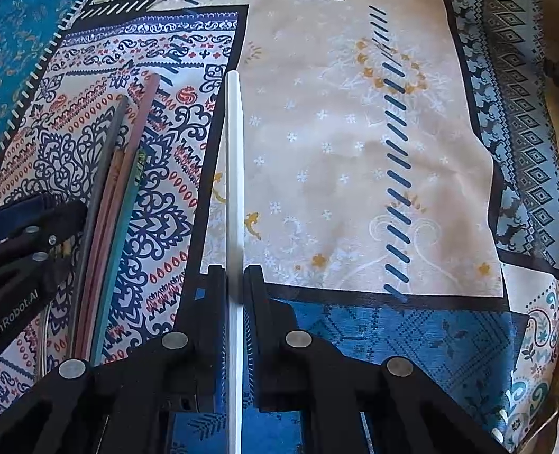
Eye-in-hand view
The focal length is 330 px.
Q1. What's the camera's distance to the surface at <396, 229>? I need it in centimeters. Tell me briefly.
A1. The estimated depth of the surface at <396, 229> from the camera is 16.3 cm.

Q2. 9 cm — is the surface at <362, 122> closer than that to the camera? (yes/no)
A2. no

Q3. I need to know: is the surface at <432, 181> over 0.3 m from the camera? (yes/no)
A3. no

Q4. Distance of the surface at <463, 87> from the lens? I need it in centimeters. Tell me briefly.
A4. Measured from the camera, the surface at <463, 87> is 18.6 cm away.

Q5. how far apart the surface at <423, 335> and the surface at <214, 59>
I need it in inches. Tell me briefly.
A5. From the surface at <423, 335> to the surface at <214, 59> it is 8.1 in.

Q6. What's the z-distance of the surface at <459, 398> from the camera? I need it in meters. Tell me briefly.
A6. The camera is separated from the surface at <459, 398> by 0.139 m.

